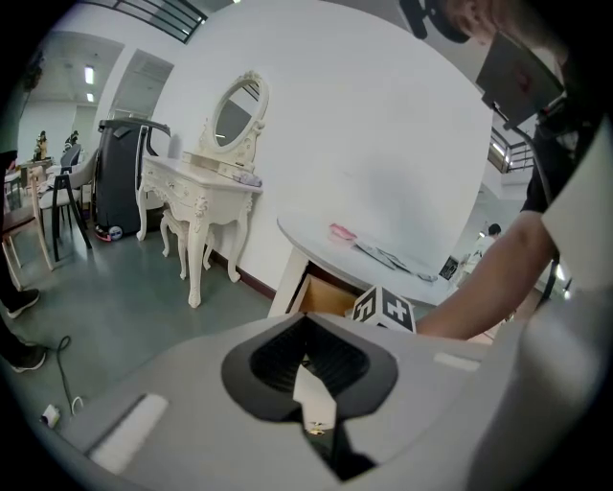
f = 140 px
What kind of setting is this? It is a large indoor room with white walls, a greenish-grey floor and some furniture.
what is distance of the drawer near (x=326, y=296) to the camera
Answer in a sentence. It's roughly 17.3 inches from the lens.
Range to the surface at (x=438, y=216)? Answer in a sentence. Its depth is about 25.4 inches.
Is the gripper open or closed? It looks partly open.
how far away is the surface at (x=363, y=263) from the camera in this shot
Tell me briefly. 13.3 inches or so.
How far is the surface at (x=183, y=234) from me, looking through this camera? Tell me briefly. Looks like 30.3 inches.
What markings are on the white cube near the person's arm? It has bold black-and-white square patterns, like tracking markers.
